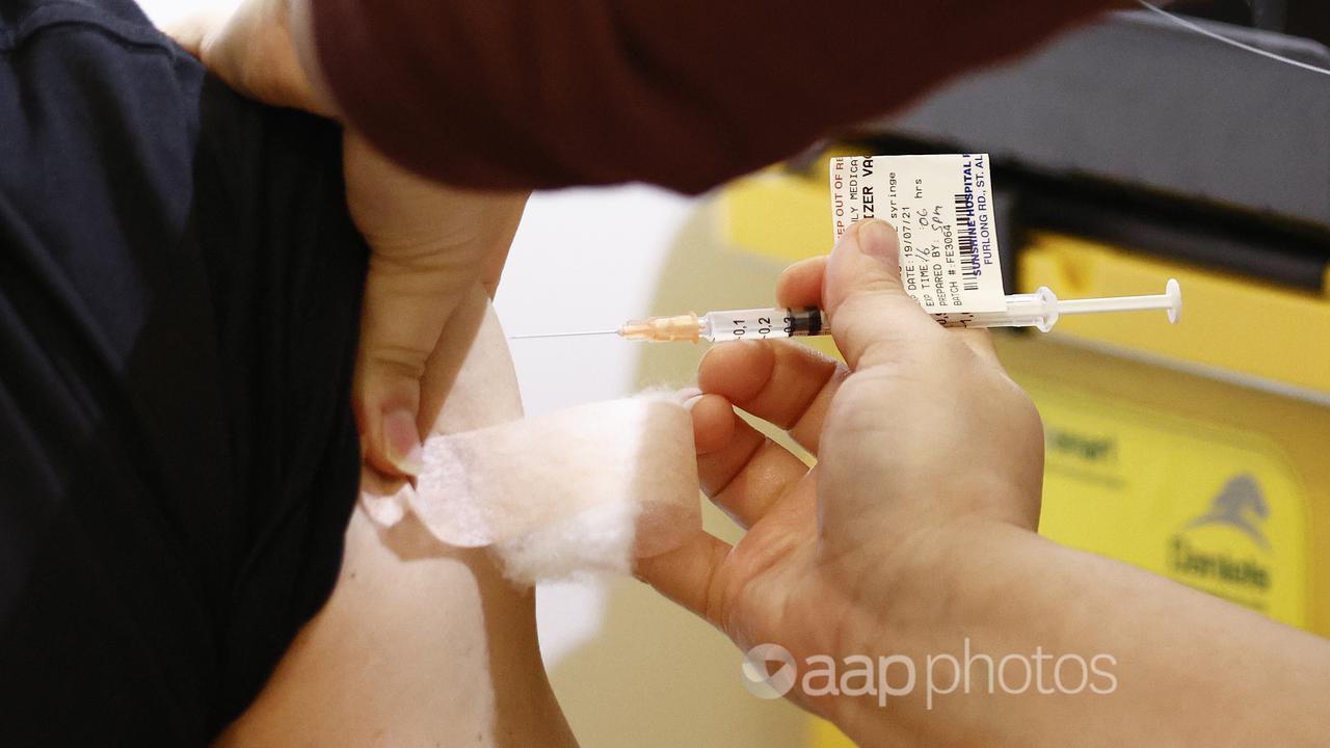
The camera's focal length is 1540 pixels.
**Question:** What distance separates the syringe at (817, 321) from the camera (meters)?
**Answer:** 0.357 meters

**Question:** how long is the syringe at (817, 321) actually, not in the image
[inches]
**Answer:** 6.0 inches

